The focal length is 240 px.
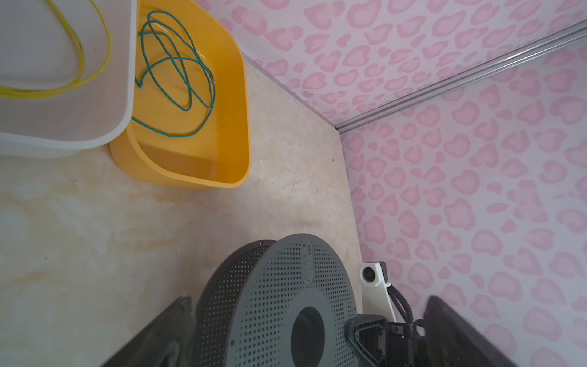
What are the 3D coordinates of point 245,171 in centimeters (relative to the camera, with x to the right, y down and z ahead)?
(-6.7, -1.7, 34.9)

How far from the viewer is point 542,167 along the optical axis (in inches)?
24.48

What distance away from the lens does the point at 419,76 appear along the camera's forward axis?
0.720m

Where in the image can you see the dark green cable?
(178, 64)

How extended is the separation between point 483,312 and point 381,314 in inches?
19.87

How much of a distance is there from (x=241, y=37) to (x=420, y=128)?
0.627 meters

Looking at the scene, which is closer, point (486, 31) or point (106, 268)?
point (106, 268)

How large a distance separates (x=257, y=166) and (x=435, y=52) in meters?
0.565

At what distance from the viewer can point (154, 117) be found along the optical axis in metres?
0.319

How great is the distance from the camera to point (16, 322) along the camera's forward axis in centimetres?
20.1

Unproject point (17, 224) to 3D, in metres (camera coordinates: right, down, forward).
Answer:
(-0.221, 0.030, 0.210)

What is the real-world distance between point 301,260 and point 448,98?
0.771 metres

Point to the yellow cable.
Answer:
(80,47)

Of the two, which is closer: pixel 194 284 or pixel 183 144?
pixel 194 284

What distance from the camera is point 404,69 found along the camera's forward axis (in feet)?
2.222

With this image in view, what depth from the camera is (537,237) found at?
2.025ft

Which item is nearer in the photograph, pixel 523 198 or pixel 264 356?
pixel 264 356

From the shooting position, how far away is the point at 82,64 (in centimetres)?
26.5

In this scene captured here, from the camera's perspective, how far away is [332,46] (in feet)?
1.849
